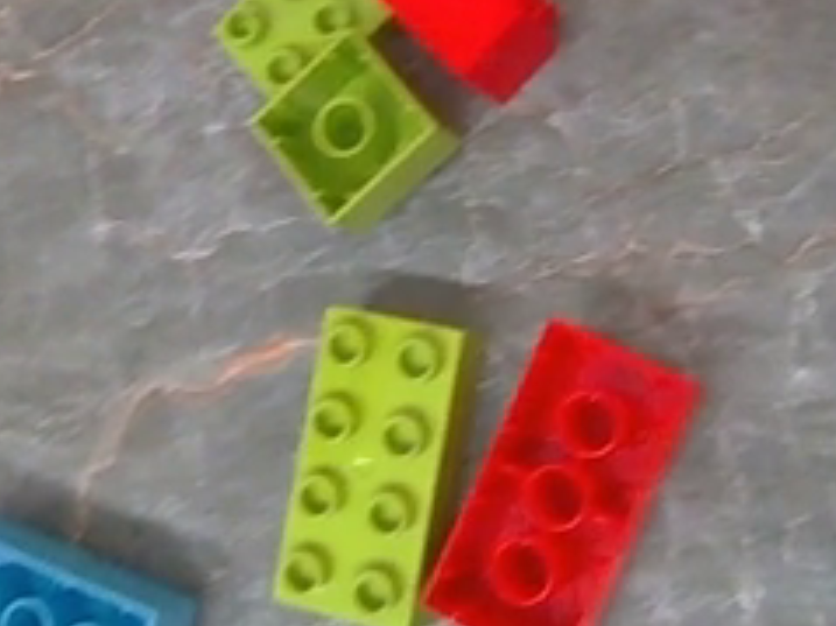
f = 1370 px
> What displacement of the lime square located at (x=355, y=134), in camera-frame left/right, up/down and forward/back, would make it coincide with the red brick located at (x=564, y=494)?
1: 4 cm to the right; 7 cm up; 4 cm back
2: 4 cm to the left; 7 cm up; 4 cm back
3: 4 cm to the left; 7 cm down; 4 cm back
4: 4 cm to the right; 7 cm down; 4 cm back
4: 4 cm to the right; 7 cm down; 4 cm back
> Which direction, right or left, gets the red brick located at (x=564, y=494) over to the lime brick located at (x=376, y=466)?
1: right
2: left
2: left
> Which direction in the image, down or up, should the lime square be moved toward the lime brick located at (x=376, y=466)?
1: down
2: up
1: down
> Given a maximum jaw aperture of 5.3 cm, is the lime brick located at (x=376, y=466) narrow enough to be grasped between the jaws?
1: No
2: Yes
2: Yes
